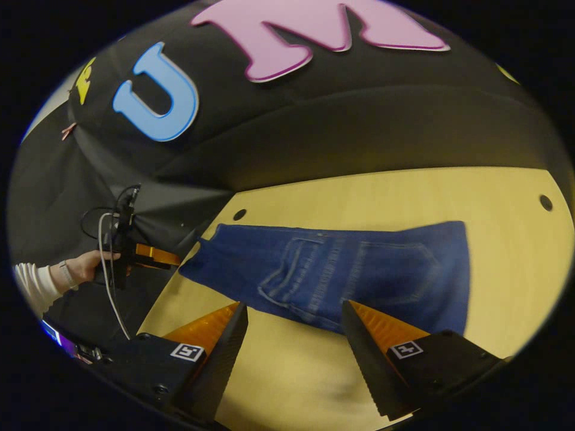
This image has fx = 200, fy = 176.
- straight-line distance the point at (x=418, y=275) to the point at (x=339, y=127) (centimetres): 33.2
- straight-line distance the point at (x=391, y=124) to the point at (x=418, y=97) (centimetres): 9.4
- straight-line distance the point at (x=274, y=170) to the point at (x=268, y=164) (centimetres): 2.7
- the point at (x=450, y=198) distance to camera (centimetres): 28.2
